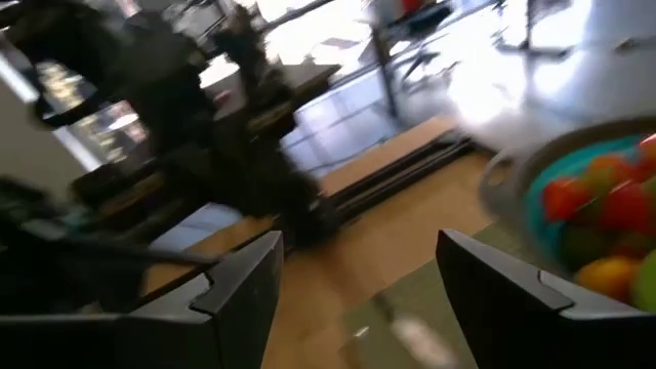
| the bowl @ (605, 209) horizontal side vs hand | Right |
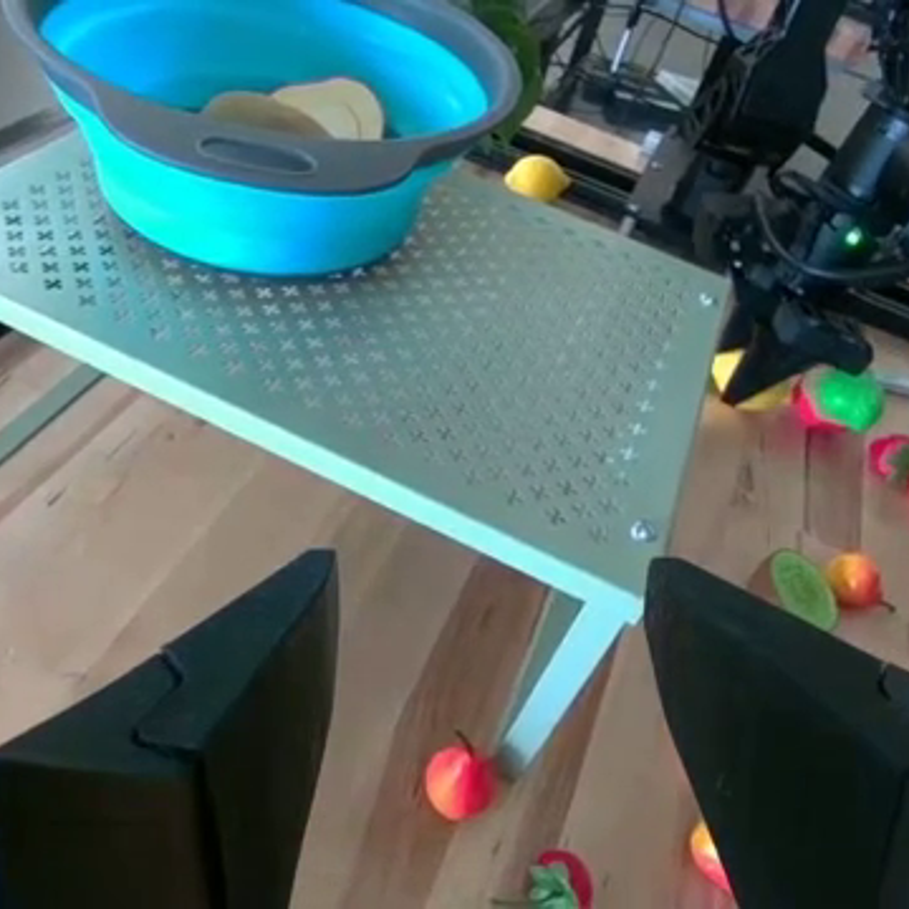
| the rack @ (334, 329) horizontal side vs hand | Left |
